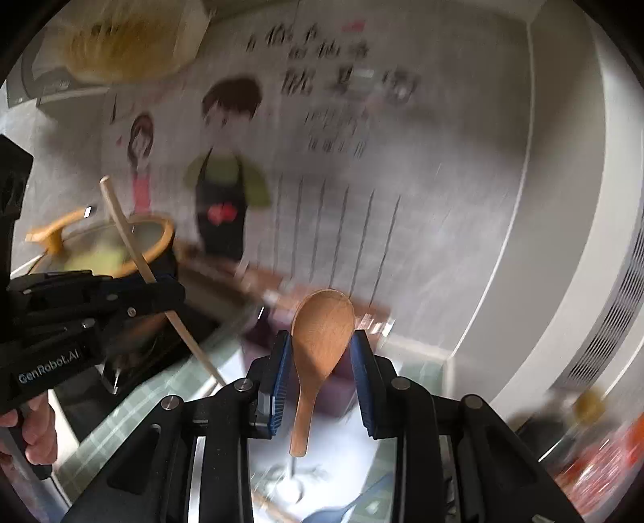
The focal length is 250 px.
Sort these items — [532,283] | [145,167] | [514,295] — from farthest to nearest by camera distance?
[145,167], [514,295], [532,283]

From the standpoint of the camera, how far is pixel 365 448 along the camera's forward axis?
299mm

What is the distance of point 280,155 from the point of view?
389 millimetres

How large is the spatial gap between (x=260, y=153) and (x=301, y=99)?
12.5cm

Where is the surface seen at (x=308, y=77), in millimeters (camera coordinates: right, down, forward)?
(-20, -318, 309)

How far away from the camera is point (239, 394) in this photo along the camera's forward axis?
0.228 feet

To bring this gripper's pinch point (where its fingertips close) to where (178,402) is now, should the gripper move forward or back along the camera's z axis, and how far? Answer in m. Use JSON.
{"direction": "back", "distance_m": 0.069}

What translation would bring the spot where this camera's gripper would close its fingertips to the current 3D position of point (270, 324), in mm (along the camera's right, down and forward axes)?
(-84, 48, 267)

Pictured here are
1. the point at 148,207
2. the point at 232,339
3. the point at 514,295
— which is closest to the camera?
the point at 514,295

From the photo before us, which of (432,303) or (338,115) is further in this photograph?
(432,303)

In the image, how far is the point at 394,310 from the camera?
425mm

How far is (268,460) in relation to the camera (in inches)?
10.51

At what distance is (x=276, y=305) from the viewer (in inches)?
20.42

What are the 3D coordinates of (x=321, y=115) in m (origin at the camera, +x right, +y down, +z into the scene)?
(0.001, -0.249, 0.333)

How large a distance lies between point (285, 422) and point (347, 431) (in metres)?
0.097

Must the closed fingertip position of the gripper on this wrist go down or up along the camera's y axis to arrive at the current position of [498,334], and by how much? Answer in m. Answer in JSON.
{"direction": "down", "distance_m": 0.042}

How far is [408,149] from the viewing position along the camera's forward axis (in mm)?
308

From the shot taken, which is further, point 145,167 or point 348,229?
point 145,167

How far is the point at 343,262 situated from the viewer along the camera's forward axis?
0.428 m

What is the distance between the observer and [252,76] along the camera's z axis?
0.337m

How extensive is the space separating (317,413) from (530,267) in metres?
0.363

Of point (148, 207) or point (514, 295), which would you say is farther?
point (148, 207)

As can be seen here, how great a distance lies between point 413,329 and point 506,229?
24.1 centimetres

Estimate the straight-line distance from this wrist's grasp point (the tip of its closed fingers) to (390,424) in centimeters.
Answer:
7.1

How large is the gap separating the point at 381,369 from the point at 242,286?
50.7 cm

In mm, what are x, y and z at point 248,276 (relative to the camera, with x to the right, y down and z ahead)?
(-162, 7, 535)

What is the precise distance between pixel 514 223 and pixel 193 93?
0.673 m
